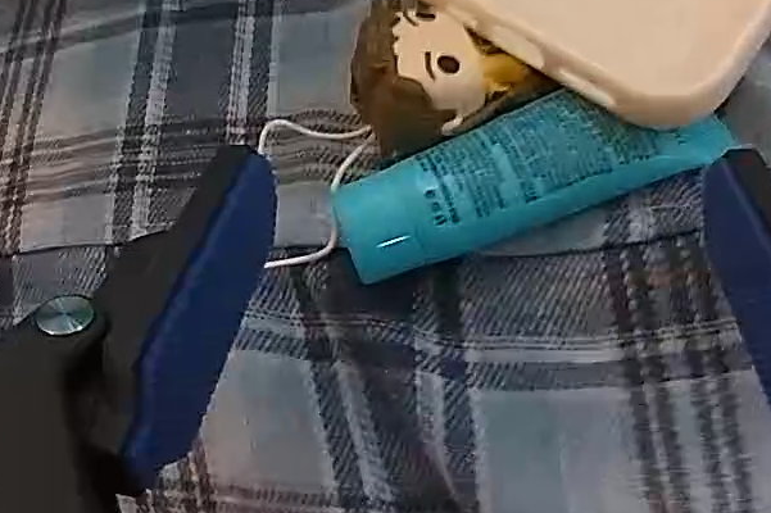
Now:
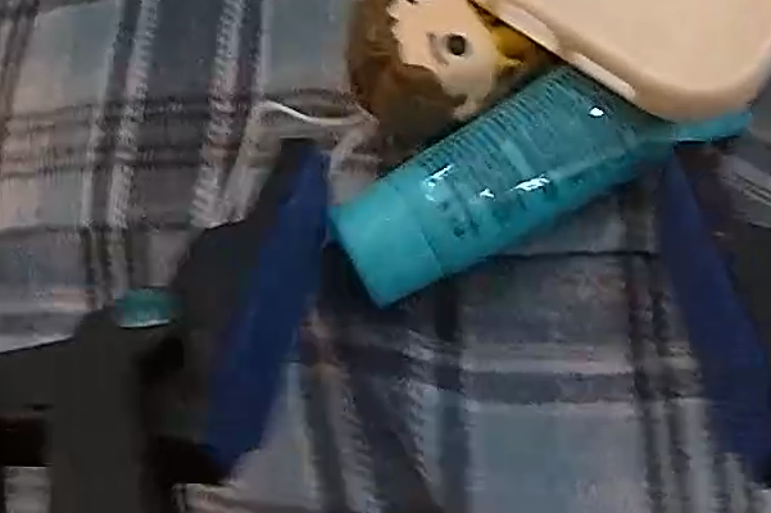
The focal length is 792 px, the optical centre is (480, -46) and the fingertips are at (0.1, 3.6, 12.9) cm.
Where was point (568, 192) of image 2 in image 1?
[556, 193]
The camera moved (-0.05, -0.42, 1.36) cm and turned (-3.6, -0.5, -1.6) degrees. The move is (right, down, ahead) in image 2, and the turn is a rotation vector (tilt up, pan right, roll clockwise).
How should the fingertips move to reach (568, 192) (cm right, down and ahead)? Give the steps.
Match in image 1: (556, 193)
Lens distortion: small
With the camera's turn undone = (556, 193) rotated by (3.6, 0.5, 1.6) degrees = (556, 142)
Disparity in y = 142 - 192 = -50 px
Pixels from centre = 142 - (-46) = 188 px
Depth = (focal length × move down - pixels from centre × move ahead) / disparity = (792 × (-0.42) - 188 × 1.36) / (-50) = (-332.64 - 255.68) / (-50) = -588.32 / (-50) = 11.8 cm
Right of the camera ≈ 1.4 cm
Down from the camera ≈ 3.7 cm
From the fingertips = (right, down, depth) - fingertips = (1.4, 3.7, 11.8) - (0.1, 3.6, 12.9) = (1.3, 0.1, -1.1) cm
If I closed now, would that point be between the fingertips? yes
